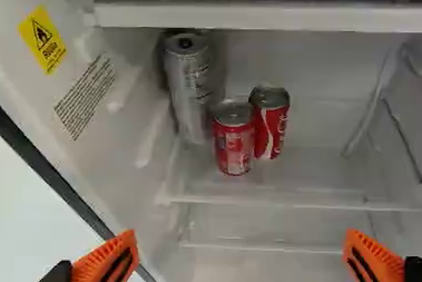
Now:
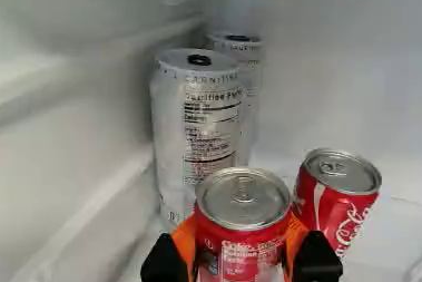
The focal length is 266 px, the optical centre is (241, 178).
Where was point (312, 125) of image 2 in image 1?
[263, 58]
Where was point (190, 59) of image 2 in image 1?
[181, 44]
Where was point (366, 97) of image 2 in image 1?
[293, 34]
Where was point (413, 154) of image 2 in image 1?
[330, 67]
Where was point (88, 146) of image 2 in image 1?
[147, 101]
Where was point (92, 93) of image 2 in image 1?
[144, 76]
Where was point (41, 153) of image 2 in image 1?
[136, 108]
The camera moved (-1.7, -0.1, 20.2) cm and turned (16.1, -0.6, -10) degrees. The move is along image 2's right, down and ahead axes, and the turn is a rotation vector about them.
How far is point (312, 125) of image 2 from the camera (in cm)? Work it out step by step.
In image 1: (263, 58)
Lens distortion: small
Without the rotation = (263, 58) rotated by (-16.1, 0.6, 10) degrees = (277, 145)
Shift in x = 277 − 312 = -35 px
Pixels from centre = 277 − 241 = 36 px
Depth = (focal length × move right − pixels from centre × move ahead) ÷ shift = (266 × (-1.7) − 36 × 20.2) ÷ (-35) = (-452.2 − 727.2) ÷ (-35) = -1179.4 ÷ (-35) = 33.7 cm
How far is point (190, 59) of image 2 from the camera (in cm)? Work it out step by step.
In image 1: (181, 44)
Lens distortion: small
Without the rotation = (181, 44) rotated by (-16.1, 0.6, 10) degrees = (205, 121)
Shift in y = 121 − 59 = 62 px
Pixels from centre = 121 − 178 = -57 px
Depth = (focal length × move down − pixels from centre × move ahead) ÷ shift = (266 × (-0.1) − (-57) × 20.2) ÷ 62 = (-26.6 − (-1151.4)) ÷ 62 = 1124.8 ÷ 62 = 18.1 cm
